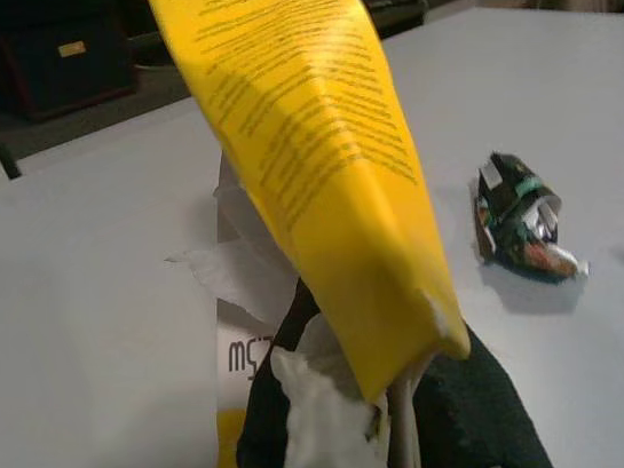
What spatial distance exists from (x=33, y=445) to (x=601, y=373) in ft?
0.82

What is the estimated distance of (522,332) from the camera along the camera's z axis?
22.7 cm

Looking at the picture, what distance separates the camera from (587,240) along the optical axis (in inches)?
10.94

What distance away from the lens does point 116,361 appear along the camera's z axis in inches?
9.27

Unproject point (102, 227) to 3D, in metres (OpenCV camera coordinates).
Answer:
(-0.153, -0.005, 0.345)

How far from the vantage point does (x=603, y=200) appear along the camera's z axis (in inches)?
12.23

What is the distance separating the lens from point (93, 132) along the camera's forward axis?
0.86 m

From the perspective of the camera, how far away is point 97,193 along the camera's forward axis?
15.35 inches

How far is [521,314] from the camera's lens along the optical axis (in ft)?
0.78

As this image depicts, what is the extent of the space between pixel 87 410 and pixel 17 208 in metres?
0.24

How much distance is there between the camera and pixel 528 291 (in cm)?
24.9

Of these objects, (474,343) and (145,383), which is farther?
(145,383)

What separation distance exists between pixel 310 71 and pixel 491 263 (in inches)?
8.82

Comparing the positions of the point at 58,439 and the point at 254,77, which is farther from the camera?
the point at 58,439

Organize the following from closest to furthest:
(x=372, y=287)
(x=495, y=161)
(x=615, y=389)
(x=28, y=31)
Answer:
(x=372, y=287)
(x=615, y=389)
(x=495, y=161)
(x=28, y=31)

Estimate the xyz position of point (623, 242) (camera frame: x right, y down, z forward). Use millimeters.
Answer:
(187, 5, 274)

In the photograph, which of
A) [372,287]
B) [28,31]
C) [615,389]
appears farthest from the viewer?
[28,31]

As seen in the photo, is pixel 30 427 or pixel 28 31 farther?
pixel 28 31

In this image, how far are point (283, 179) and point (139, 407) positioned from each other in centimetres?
18.0

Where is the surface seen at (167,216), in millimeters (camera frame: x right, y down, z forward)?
(-106, -13, 349)

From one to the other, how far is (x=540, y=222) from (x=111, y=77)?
0.84 meters

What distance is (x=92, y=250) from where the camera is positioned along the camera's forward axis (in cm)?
32.2

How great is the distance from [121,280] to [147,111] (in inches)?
28.00
